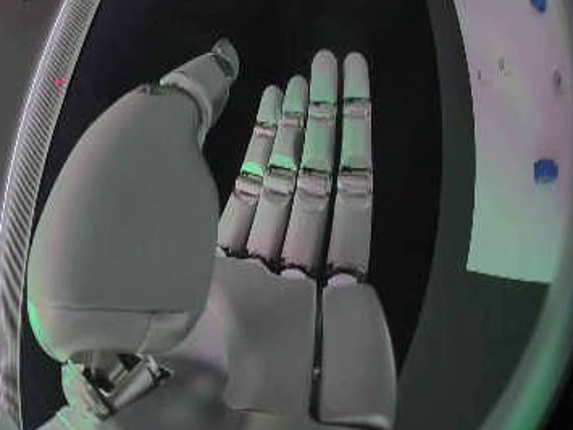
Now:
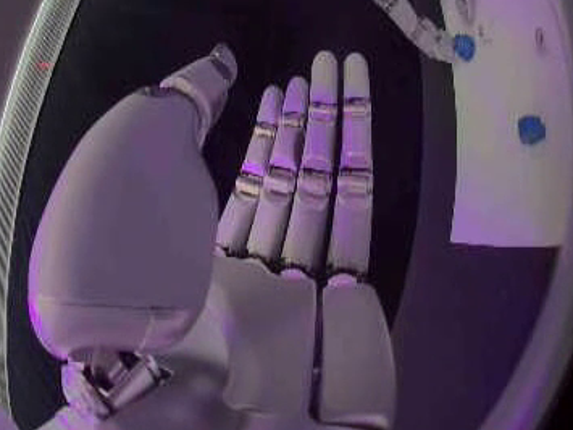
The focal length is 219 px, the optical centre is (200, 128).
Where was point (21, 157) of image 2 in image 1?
[38, 170]
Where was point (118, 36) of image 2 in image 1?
[132, 52]
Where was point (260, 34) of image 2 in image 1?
[274, 48]
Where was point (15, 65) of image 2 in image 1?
[30, 81]
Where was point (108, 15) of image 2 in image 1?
[122, 31]
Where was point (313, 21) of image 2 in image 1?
[327, 33]
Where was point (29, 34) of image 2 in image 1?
[44, 51]
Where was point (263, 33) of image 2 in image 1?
[277, 47]
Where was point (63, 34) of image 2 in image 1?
[78, 51]
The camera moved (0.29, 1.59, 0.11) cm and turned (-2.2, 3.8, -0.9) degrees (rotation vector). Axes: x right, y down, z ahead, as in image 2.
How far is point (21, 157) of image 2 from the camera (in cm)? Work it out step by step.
Same point in image 1: (38, 170)
Lens distortion: too large to triangulate
Depth by eye ≈ 111.1 cm
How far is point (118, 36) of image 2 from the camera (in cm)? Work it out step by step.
Same point in image 1: (132, 52)
Lens distortion: too large to triangulate
Depth by eye ≈ 101.3 cm
